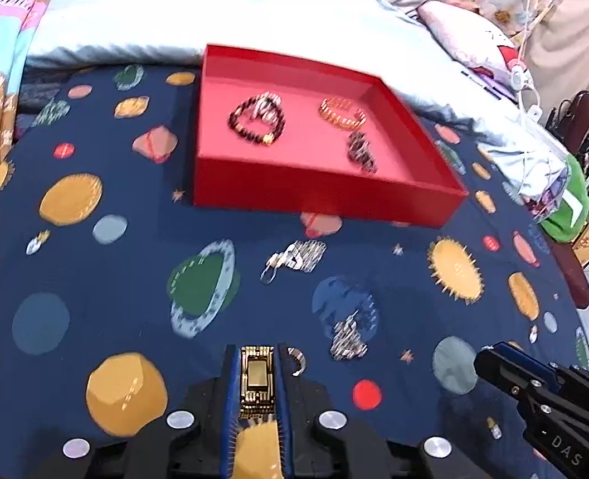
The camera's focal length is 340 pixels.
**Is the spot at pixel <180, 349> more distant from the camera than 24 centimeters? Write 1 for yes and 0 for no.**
0

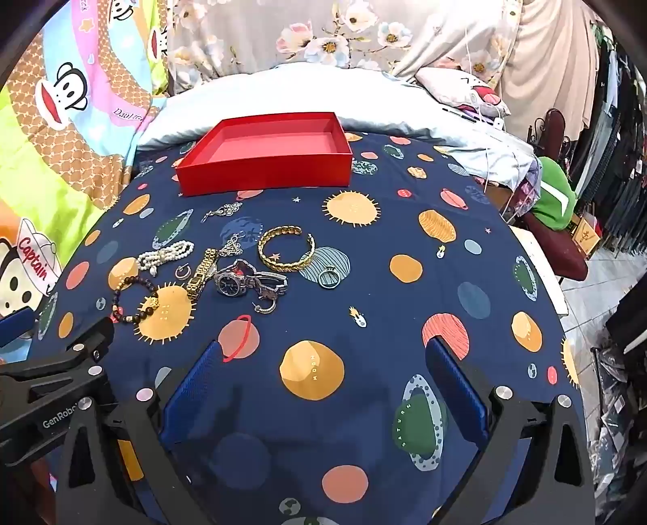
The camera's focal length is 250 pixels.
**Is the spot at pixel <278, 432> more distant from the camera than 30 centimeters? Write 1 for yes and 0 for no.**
0

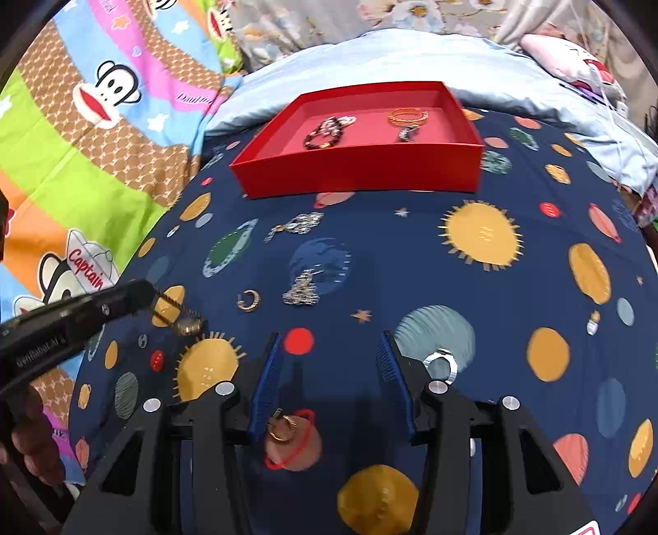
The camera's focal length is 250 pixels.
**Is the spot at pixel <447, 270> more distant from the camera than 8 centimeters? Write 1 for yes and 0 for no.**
1

